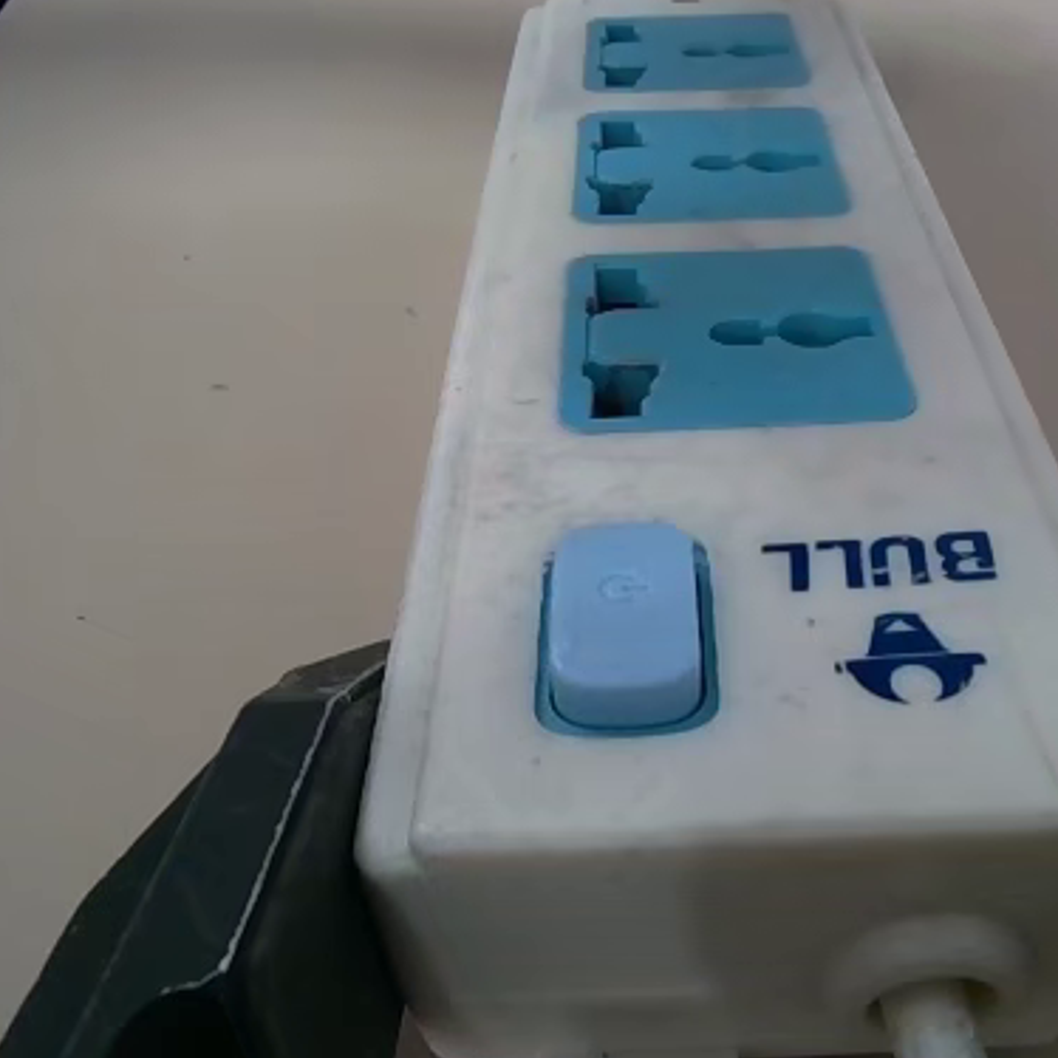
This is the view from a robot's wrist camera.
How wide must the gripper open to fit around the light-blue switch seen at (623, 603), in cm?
Approximately 1.0 cm.

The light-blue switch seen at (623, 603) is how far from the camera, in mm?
About 76 mm from the camera.

